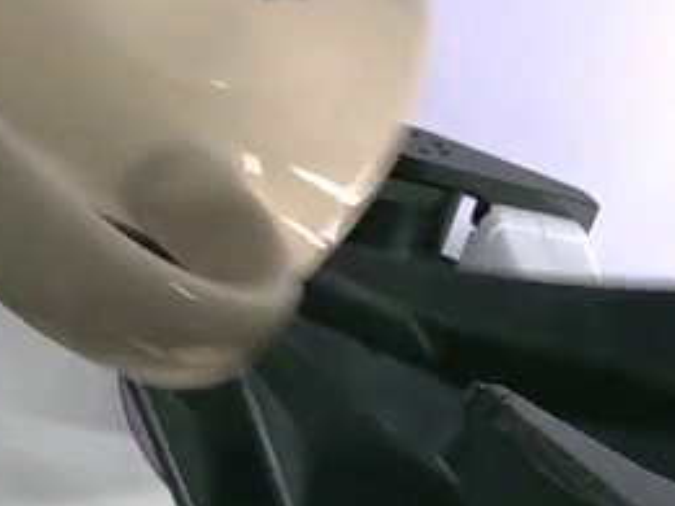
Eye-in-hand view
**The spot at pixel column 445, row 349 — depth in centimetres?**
19.7

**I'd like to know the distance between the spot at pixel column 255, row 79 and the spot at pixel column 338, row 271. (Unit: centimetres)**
4.8

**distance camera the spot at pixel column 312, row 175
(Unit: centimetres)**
16.6

